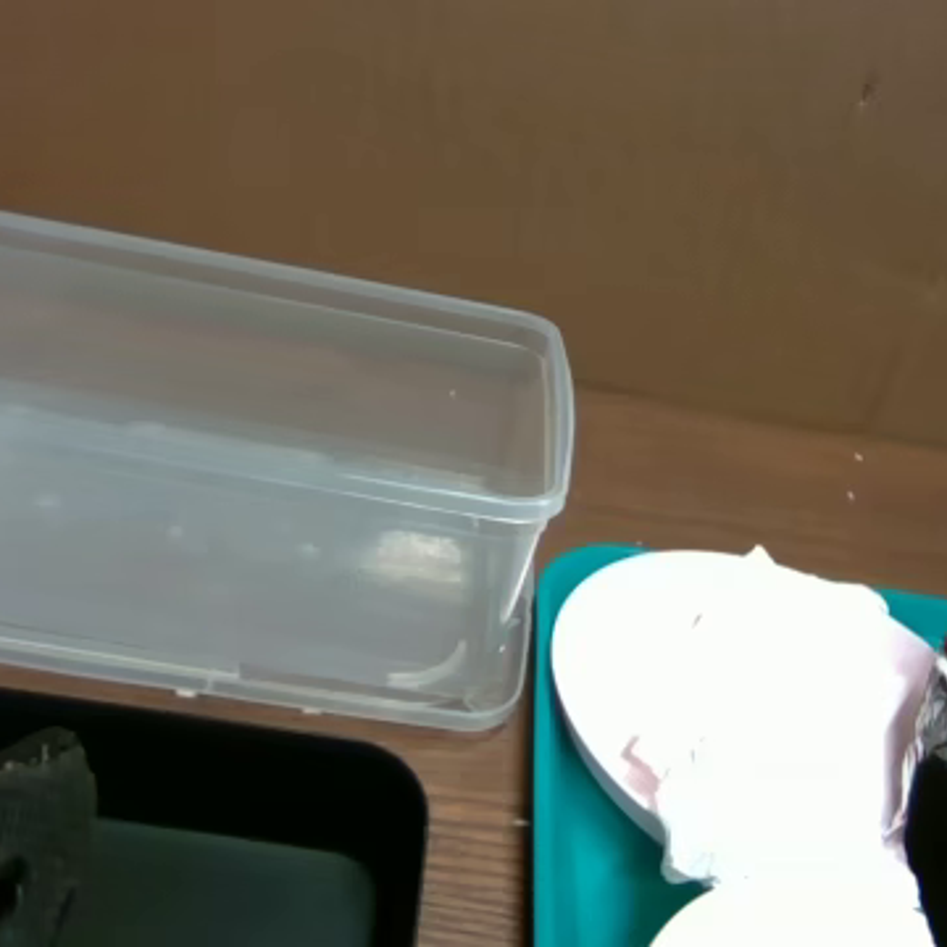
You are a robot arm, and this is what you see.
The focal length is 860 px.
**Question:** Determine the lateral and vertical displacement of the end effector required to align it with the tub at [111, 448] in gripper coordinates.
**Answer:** 0.119 m left / 0.034 m down

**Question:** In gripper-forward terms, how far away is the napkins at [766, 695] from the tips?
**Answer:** about 0.214 m

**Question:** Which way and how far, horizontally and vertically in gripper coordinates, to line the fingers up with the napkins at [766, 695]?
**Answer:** 0.111 m right / 0.171 m down

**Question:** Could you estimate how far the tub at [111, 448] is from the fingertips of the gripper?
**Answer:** about 0.205 m

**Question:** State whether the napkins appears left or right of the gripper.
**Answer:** right

